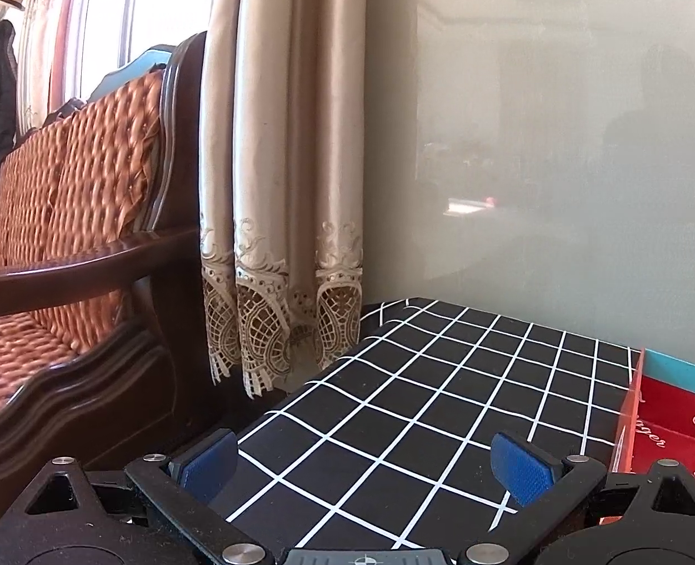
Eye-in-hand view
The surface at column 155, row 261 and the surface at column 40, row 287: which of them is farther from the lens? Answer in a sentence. My answer is the surface at column 155, row 261.
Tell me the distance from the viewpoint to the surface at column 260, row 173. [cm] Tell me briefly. Looks like 45.8 cm.
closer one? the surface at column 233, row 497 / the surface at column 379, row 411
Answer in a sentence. It's the surface at column 233, row 497.
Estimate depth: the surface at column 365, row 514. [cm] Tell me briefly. Depth: 18.8 cm.
